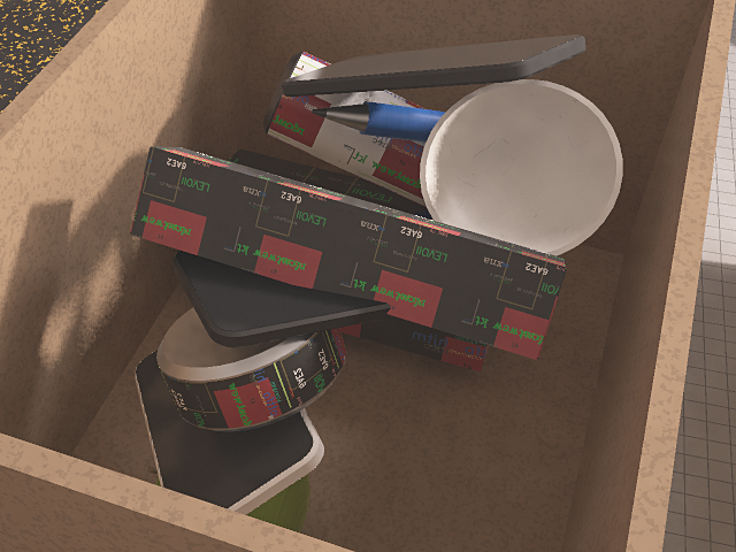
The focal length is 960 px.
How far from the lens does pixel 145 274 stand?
1.925 feet

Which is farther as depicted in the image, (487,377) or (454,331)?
(487,377)

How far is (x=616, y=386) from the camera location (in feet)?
1.506

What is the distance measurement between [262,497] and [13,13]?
627mm

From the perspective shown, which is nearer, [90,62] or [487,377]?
[90,62]

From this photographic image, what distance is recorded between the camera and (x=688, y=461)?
1328mm

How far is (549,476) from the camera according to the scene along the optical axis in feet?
1.819

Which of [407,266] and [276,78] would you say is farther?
[276,78]

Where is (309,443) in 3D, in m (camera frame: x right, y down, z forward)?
(-0.025, 0.073, 0.416)

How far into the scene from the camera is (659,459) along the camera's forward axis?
0.311m

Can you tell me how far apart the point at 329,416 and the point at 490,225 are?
0.545 ft

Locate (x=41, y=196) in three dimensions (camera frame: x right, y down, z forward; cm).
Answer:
(-15.4, -3.8, 44.9)

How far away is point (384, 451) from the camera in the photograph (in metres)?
0.561

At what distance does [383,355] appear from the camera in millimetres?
609

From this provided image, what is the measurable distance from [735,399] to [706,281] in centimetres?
23.2

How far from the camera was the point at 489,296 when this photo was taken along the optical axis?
41.8cm

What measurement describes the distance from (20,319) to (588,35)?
1.166ft
